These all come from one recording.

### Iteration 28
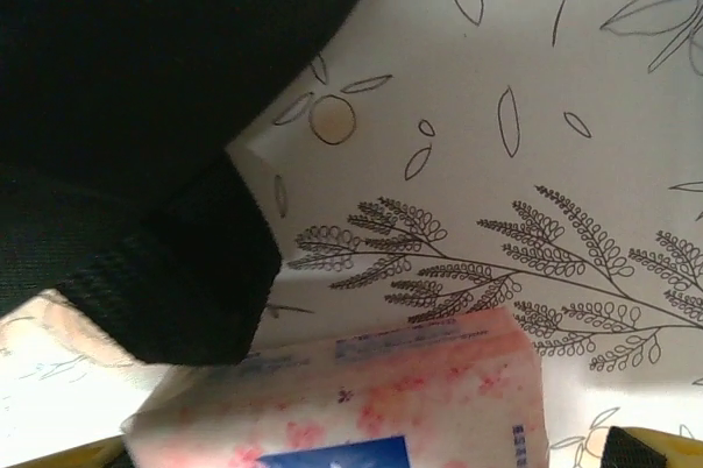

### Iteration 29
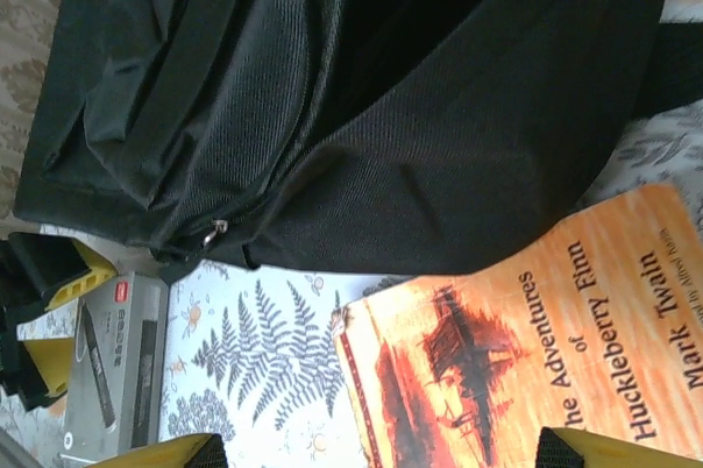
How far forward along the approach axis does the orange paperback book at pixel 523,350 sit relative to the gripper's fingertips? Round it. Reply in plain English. 4 inches in the pointing direction.
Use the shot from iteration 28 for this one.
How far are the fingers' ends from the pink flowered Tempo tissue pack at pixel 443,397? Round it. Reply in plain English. It measures 1 inch.
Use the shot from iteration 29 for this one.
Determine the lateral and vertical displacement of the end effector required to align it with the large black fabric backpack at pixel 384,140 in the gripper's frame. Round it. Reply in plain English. It needs 0 inches right and 2 inches up.
